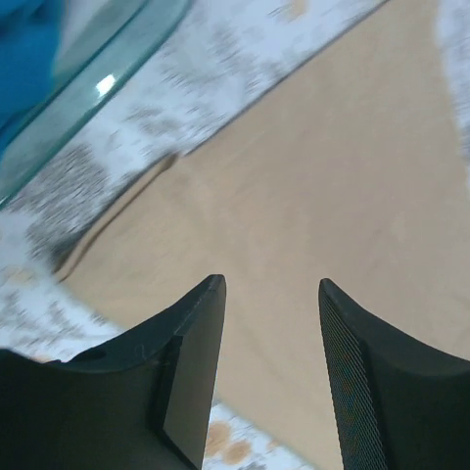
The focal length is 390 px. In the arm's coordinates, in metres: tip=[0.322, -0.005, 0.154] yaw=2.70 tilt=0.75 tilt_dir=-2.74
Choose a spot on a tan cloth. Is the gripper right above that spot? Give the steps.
Tan cloth: pixel (335, 181)
Spot straight below the gripper: (164, 206)
Error right in the image ≈ 0.144 m
Error up in the image ≈ 0.004 m
Image right, in the arm's axes = (cos(yaw), sin(yaw)) = (cos(2.70), sin(2.70)) = (-0.904, 0.427)
Image up, in the arm's axes = (-sin(yaw), cos(yaw)) = (-0.427, -0.904)
Move = error right × image right + error up × image up = 0.144 × (-0.904, 0.427) + 0.004 × (-0.427, -0.904) = (-0.132, 0.058) m
New position = tip + move = (0.322, -0.005) + (-0.132, 0.058) = (0.190, 0.053) m
Length of the move = √((-0.132)² + 0.058²) = 0.144 m
Lined up (within 0.02 m)? 0.144 ≥ 0.02, so no
